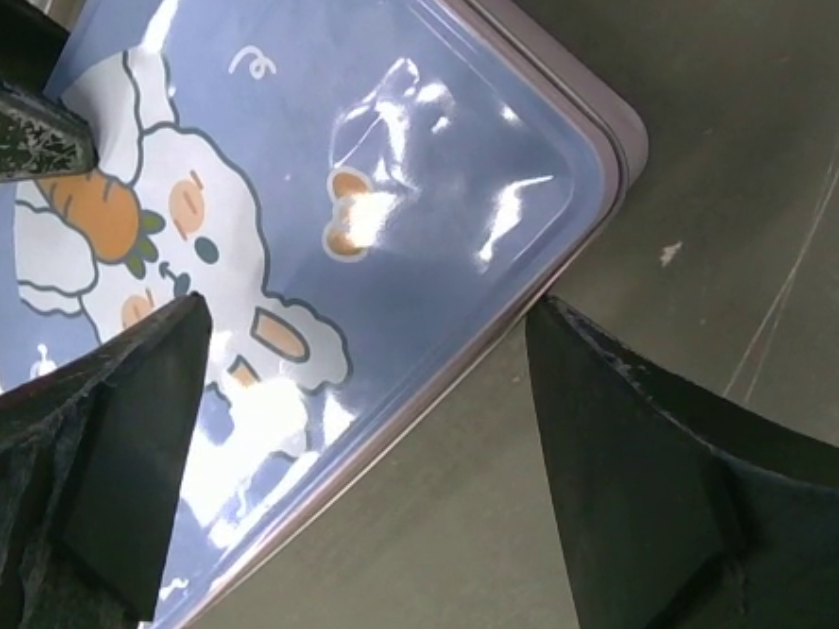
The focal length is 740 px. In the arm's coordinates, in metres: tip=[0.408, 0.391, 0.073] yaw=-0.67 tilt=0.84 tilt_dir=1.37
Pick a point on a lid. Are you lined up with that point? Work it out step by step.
Lid: pixel (329, 159)
Where the gripper would land if lowered straight down: (366, 308)
Offset right in the picture ≈ -0.008 m
Offset up in the picture ≈ 0.029 m
Picture right, in the arm's axes = (cos(yaw), sin(yaw)) = (cos(-0.67), sin(-0.67)) = (0.784, -0.621)
Picture up, in the arm's axes = (-sin(yaw), cos(yaw)) = (0.621, 0.784)
Move = offset right × picture right + offset up × picture up = -0.008 × (0.784, -0.621) + 0.029 × (0.621, 0.784) = (0.012, 0.028) m
Target = tip + move = (0.408, 0.391) + (0.012, 0.028) = (0.420, 0.419) m
Length of the move = √(0.012² + 0.028²) = 0.030 m
Lined up (within 0.02 m)? 0.030 ≥ 0.02, so no
